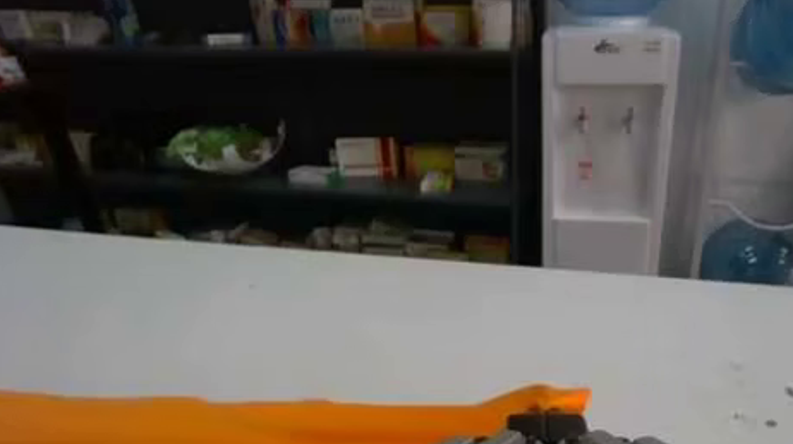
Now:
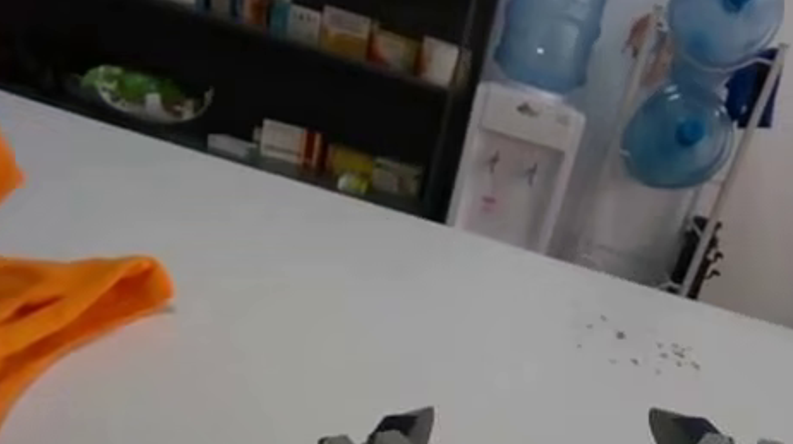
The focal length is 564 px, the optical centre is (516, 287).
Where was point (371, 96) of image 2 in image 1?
[434, 83]
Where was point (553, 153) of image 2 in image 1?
[649, 90]
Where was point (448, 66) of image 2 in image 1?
[505, 23]
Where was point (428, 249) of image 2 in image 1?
[488, 321]
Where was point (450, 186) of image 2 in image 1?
[538, 162]
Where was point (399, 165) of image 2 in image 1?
[479, 149]
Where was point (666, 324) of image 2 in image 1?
out of view
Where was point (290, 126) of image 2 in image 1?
[362, 139]
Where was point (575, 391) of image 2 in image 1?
out of view
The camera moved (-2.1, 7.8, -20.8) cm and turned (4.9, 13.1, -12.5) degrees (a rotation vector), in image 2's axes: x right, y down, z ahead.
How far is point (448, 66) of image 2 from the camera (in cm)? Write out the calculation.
In image 1: (505, 23)
Lens distortion: small
Without the rotation = (505, 23) rotated by (-4.9, -13.1, 12.5) degrees = (429, 65)
Parallax in x = 429 - 448 = -19 px
Pixels from centre = 429 - 516 = -87 px
Depth = (focal length · move right - pixels from centre · move ahead) / parallax = (564 · (-2.1) - (-87) · (-20.8)) / (-19) = (-1184.4 - 1809.6) / (-19) = -2994 / (-19) = 157.6 cm
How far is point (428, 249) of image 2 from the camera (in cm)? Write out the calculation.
In image 1: (488, 321)
Lens distortion: small
Without the rotation = (488, 321) rotated by (-4.9, -13.1, 12.5) degrees = (342, 350)
Parallax in y = 350 - 249 = 101 px
Pixels from centre = 350 - 287 = 63 px
Depth = (focal length · move down - pixels from centre · move ahead) / parallax = (564 · 7.8 - 63 · (-20.8)) / 101 = (4399.2 - (-1310.4)) / 101 = 5709.6 / 101 = 56.5 cm
